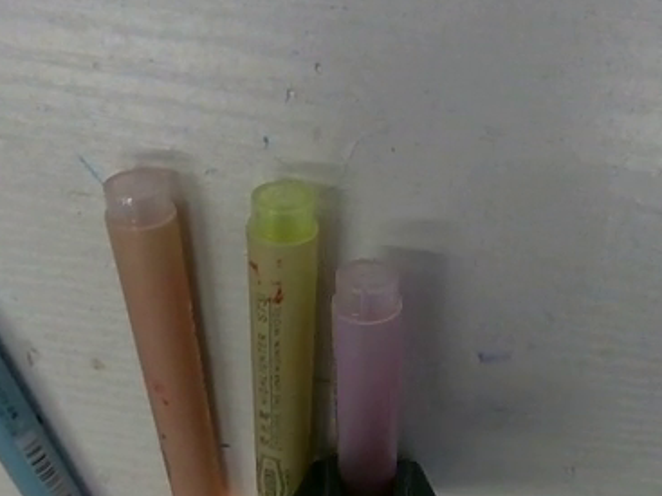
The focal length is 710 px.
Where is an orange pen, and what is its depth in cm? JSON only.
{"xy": [145, 228], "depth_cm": 11.3}
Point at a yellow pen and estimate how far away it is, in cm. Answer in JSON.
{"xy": [280, 228], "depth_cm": 10.9}
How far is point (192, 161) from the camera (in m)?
0.114
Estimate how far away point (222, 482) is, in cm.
15.8
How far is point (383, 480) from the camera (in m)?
0.133
